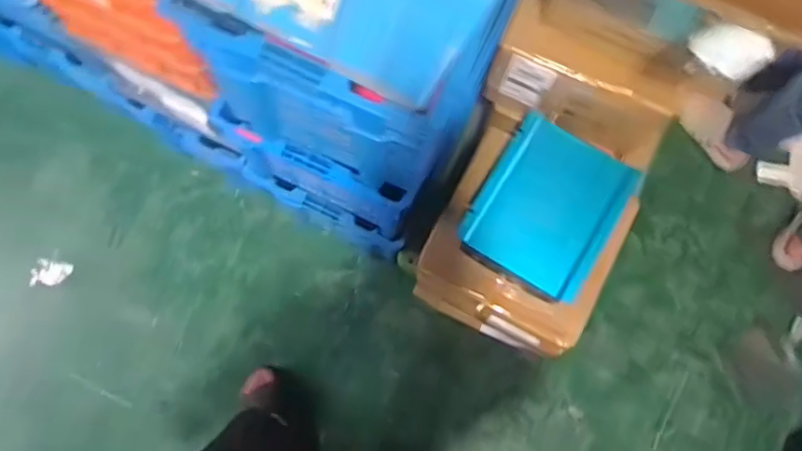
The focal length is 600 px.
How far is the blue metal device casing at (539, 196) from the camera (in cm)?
105.4
